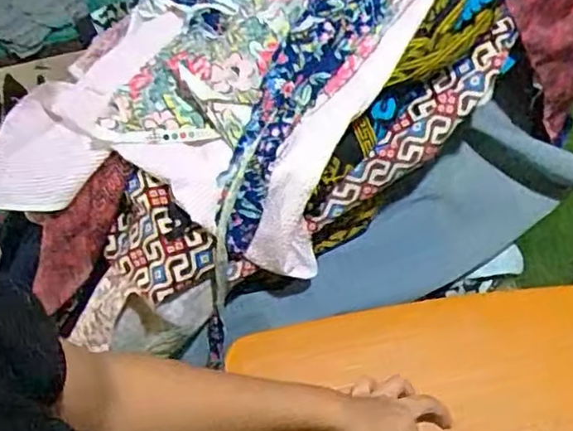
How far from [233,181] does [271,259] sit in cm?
10.2

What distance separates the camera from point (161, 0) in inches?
31.08

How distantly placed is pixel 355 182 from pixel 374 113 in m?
0.08

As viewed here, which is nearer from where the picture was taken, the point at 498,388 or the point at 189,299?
the point at 498,388

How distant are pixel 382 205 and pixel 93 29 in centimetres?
66.8

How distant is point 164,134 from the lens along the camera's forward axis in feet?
2.30

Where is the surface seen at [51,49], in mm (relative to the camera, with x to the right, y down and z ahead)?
(-429, -302, 1167)

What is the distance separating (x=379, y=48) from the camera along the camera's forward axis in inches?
26.25

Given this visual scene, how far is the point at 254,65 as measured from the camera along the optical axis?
68.7cm

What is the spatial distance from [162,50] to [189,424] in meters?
0.47

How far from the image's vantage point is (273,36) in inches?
27.42

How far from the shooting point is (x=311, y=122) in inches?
26.00

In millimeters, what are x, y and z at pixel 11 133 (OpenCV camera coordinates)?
(-372, -111, 853)

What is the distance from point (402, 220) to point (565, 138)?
0.33 m

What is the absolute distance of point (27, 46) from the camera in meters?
1.16

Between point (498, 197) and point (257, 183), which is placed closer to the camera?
point (257, 183)

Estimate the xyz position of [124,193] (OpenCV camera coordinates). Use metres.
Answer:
(-0.185, -0.025, 0.720)

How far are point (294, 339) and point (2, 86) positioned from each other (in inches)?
50.17

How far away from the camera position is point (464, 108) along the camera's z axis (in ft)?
2.30

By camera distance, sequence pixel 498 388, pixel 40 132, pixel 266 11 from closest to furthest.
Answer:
pixel 498 388
pixel 266 11
pixel 40 132

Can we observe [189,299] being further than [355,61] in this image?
Yes

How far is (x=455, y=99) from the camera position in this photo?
2.303 feet

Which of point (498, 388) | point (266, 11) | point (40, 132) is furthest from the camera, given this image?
point (40, 132)
